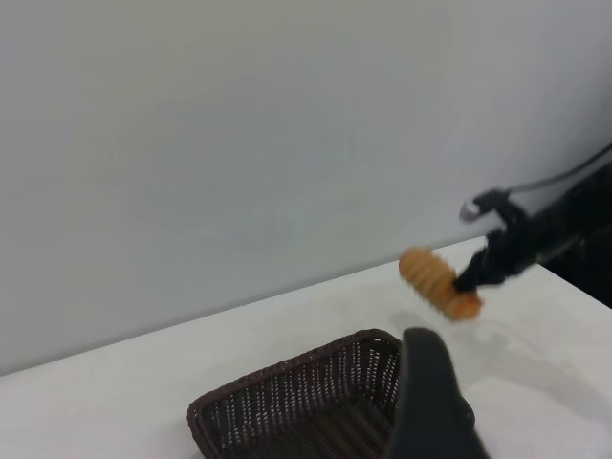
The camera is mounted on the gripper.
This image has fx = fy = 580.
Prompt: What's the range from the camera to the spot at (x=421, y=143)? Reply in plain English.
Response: Roughly 1017 millimeters from the viewpoint.

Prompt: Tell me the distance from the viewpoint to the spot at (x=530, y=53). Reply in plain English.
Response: Estimated at 1019 millimeters.

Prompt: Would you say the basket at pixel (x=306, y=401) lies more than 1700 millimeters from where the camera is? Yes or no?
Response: No

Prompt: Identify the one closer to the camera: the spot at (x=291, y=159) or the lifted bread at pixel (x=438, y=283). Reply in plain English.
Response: Going with the lifted bread at pixel (x=438, y=283).

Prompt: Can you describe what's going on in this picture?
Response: A dark robotic arm reaches in from the right, with its gripper at a golden-brown item that looks like bread. A dark woven basket sits on a white table in front of a plain pale wall. A blurry dark shape close to the camera covers part of the basket.

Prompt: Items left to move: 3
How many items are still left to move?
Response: 3 items

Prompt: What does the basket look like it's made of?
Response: It seems to be made of woven wicker or a wicker-like plastic.

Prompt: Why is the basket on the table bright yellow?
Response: The basket isn't bright yellow; it's a very dark brown or black.

